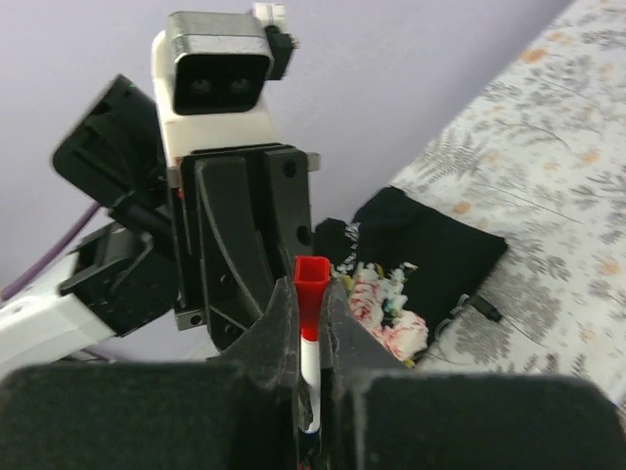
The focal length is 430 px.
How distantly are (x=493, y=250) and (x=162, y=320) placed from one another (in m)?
0.54

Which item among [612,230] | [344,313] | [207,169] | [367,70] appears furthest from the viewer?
[367,70]

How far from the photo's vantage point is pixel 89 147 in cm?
24.6

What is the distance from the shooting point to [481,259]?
1.463ft

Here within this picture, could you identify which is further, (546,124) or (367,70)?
(367,70)

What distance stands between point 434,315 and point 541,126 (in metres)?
0.29

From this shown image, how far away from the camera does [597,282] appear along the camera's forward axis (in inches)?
14.89

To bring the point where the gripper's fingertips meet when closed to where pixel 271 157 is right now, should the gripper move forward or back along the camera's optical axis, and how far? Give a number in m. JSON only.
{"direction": "forward", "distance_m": 0.052}

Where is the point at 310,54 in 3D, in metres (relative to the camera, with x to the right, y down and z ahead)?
(-0.003, -0.253, 0.596)

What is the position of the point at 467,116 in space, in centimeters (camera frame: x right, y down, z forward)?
(23.1, -17.8, 63.7)

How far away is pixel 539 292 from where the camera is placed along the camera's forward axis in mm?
408

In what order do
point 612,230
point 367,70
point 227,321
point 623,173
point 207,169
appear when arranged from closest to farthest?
point 207,169
point 227,321
point 612,230
point 623,173
point 367,70

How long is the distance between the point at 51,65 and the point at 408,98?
0.49 m

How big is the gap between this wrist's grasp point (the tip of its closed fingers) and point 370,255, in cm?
38.3

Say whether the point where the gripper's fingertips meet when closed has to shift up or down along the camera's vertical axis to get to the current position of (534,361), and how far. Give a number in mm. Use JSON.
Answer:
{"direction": "down", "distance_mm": 94}

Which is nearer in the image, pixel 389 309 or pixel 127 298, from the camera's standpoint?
pixel 127 298

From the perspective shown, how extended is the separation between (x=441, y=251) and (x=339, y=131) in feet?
0.91

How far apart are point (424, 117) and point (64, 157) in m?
0.58

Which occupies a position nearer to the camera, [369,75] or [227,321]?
[227,321]

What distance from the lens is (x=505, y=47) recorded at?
68.5cm

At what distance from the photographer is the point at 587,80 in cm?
52.0

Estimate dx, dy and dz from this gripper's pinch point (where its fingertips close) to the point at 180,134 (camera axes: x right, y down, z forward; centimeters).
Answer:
(-6.2, -6.7, 5.3)

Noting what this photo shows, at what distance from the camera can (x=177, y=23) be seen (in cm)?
17.2

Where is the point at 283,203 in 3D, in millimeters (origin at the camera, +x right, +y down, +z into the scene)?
(-14, -15, 204)

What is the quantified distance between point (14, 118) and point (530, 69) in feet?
2.26

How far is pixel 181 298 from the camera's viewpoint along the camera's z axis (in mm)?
230

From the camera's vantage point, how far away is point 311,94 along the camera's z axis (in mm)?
623
